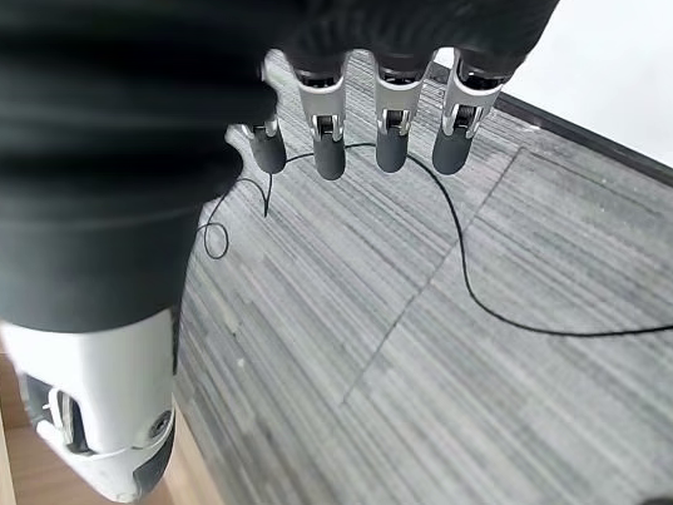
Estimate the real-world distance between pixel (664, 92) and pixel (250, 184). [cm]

91.5 centimetres.

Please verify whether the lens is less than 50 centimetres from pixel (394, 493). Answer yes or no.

No.

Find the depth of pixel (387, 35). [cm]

7.8 centimetres.

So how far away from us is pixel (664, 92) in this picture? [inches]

17.5 inches.

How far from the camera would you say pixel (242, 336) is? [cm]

108.5 centimetres.

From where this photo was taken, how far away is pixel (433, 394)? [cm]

71.5 centimetres.

